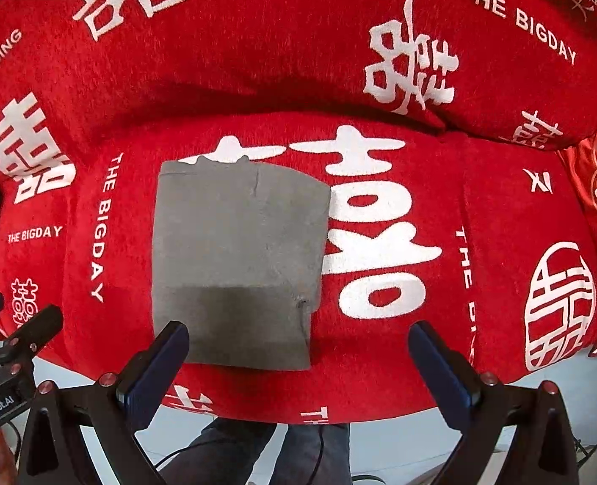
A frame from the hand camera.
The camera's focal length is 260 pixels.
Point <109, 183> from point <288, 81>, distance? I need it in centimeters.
The vector from point <109, 183> to point <288, 81> has a length of 38.1 cm.

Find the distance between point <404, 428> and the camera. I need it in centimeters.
Point <404, 428> sits 68.6 cm from the camera.

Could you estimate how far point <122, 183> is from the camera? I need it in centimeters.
Relative to the camera, point <122, 183> sits at a depth of 39.8 cm.

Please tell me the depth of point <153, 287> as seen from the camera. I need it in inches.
Point <153, 287> lies at roughly 11.8 in from the camera.

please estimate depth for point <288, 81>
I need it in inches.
Measured from the camera, point <288, 81> is 12.8 in away.

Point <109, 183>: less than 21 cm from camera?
nope

